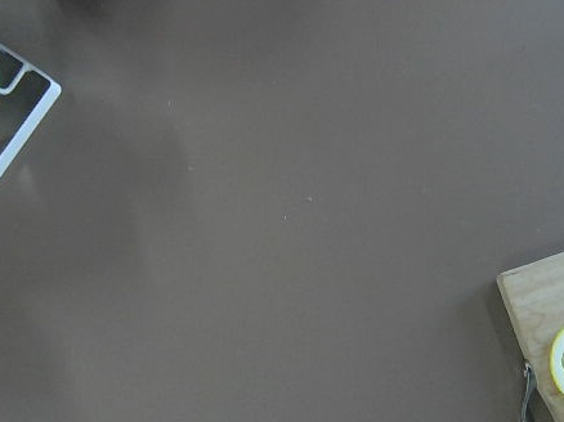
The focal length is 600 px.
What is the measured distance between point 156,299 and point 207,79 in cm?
16.6

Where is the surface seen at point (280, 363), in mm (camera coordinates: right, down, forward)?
(-1, 107, 421)

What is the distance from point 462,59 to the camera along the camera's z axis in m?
0.437

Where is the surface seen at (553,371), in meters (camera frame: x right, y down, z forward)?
(0.177, 0.105, 0.382)

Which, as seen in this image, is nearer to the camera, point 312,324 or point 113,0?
point 312,324

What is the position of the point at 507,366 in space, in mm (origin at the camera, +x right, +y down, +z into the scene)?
(156, 108, 406)

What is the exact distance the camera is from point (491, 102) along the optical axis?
43.1 cm

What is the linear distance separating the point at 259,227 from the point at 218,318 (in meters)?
0.071

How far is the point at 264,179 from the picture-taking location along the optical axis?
439 millimetres

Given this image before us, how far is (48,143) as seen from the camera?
0.457 metres

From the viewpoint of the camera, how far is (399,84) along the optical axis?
43.9 cm

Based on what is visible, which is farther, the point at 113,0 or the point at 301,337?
the point at 113,0

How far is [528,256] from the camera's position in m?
0.415

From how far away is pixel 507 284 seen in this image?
399 millimetres

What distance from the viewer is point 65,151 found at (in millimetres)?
455

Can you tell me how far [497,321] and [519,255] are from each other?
49 mm

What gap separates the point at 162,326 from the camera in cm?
43.2

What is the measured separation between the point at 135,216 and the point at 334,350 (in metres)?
0.172

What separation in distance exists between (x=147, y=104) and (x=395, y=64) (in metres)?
0.188

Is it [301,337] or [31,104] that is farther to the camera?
[31,104]

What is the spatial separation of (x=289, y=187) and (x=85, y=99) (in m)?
0.167
